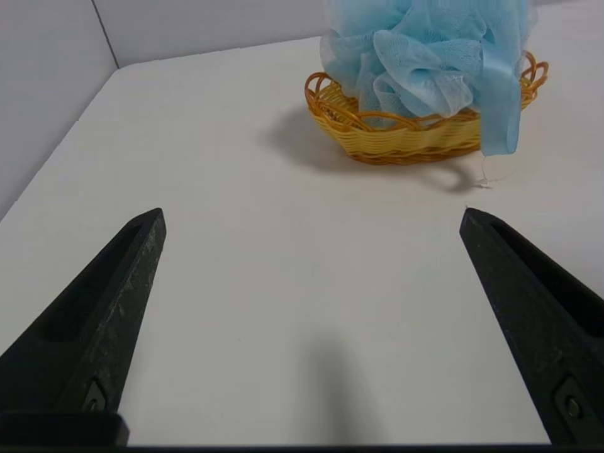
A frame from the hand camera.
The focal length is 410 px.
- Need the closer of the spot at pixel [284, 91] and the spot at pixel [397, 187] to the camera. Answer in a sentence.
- It's the spot at pixel [397, 187].
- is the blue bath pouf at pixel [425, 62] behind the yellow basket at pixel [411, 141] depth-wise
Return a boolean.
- False
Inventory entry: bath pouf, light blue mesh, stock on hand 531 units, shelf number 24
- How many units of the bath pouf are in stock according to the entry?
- The entry lists 531 units in stock.
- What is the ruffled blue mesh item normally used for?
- Washing the body
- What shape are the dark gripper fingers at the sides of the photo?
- Long, tapering wedges
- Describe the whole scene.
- A light blue mesh pouf sits in a yellow woven basket near the back of a plain white surface. Two dark gripper fingers reach in from the left and right sides, with empty surface between them.
